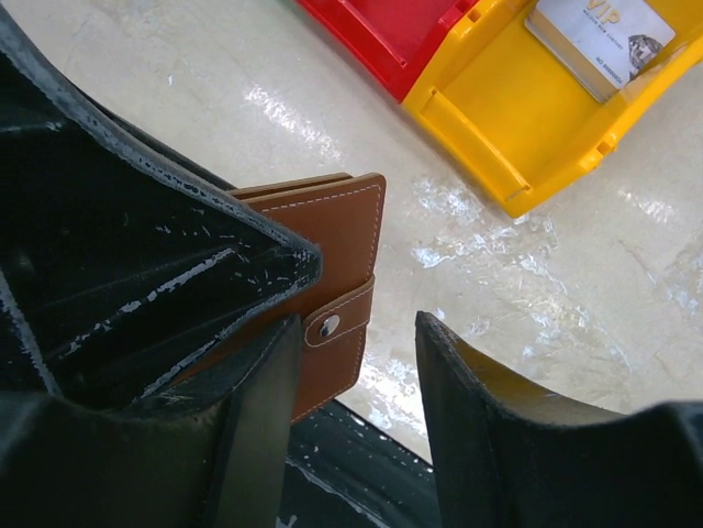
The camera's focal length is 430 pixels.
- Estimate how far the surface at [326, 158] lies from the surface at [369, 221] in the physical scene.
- ~213 millimetres
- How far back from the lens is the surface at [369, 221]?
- ~153 millimetres
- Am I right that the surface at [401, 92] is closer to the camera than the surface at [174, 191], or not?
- no
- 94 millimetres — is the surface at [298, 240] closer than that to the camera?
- no
